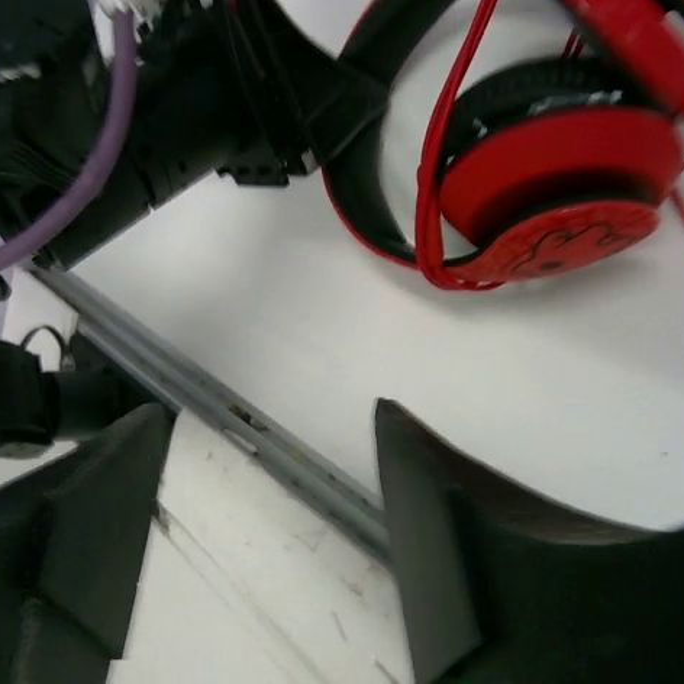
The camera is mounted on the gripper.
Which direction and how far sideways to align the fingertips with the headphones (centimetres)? right: 9.2
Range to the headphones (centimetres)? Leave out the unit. 18.8
